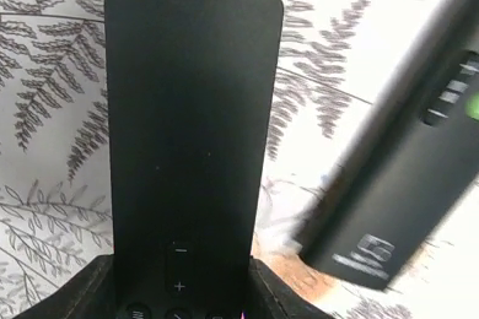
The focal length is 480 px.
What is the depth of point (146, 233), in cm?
13.1
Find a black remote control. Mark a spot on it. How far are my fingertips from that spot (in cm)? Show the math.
Where the fingertips would meet: at (180, 268), depth ≈ 14.9 cm
Black remote control: at (192, 46), depth ≈ 10.7 cm
Forward = object depth − fingertip depth = 10.7 − 14.9 = -4.2 cm
Right of the fingertips ≈ 0.3 cm
Down from the fingertips ≈ -5.5 cm
Total distance = √(forward² + right² + down²) = √((-4.2)² + 0.3² + (-5.5)²) = 6.9 cm
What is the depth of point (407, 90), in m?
0.143
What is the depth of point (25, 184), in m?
0.161
